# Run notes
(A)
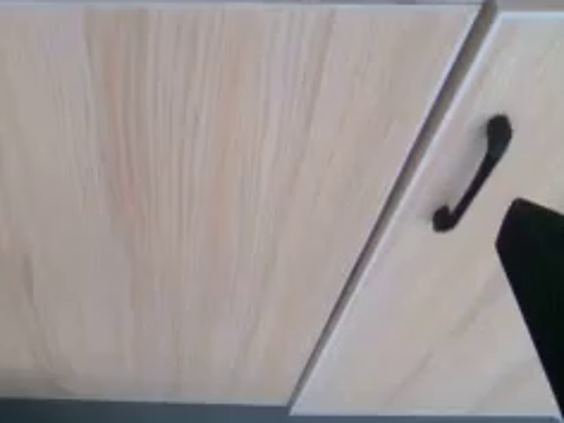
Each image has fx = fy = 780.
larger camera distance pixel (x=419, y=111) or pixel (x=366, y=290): Pixel (x=366, y=290)
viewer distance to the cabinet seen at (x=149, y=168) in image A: 564 millimetres
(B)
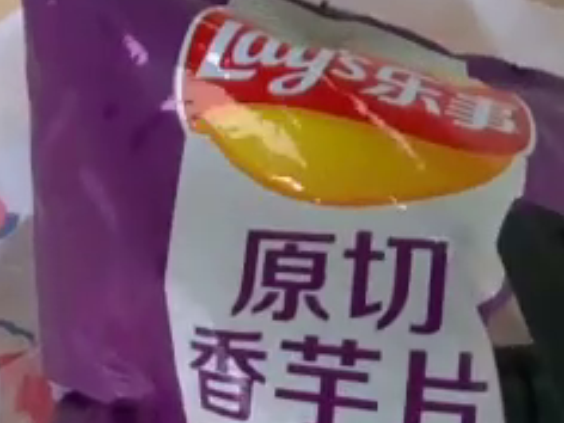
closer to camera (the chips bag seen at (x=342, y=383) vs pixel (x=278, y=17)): The chips bag seen at (x=342, y=383)
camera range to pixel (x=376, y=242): 137 millimetres
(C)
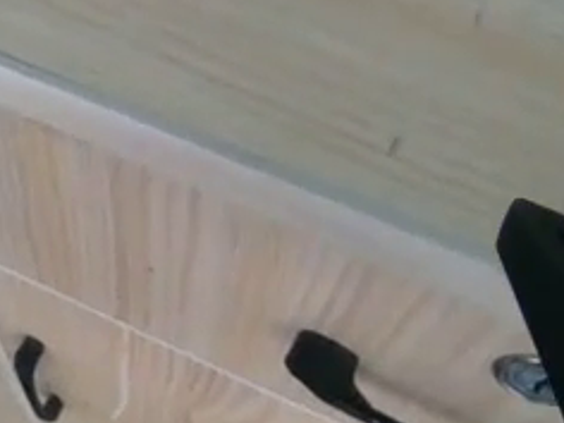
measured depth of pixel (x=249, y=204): 208 millimetres
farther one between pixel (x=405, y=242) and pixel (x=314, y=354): Pixel (x=314, y=354)
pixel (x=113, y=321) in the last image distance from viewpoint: 323 millimetres
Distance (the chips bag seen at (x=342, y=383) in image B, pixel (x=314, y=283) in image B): 17 millimetres
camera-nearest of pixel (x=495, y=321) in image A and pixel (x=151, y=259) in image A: Pixel (x=151, y=259) in image A
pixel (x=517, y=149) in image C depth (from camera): 213 millimetres
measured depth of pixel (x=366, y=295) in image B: 135 millimetres
